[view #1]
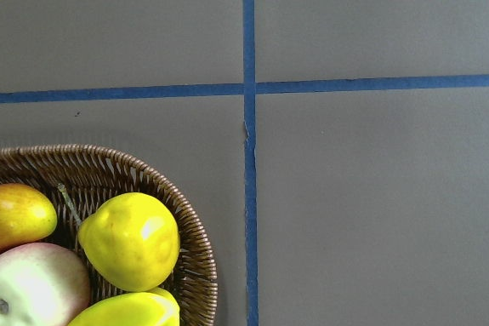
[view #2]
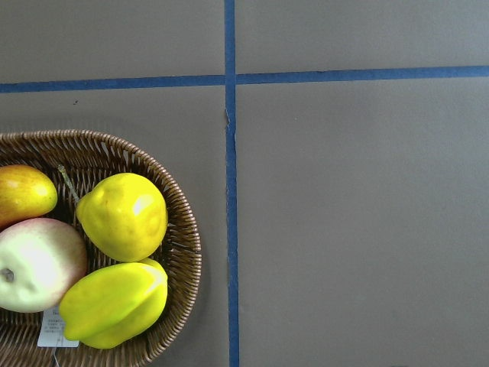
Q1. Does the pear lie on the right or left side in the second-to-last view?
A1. left

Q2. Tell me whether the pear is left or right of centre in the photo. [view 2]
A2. left

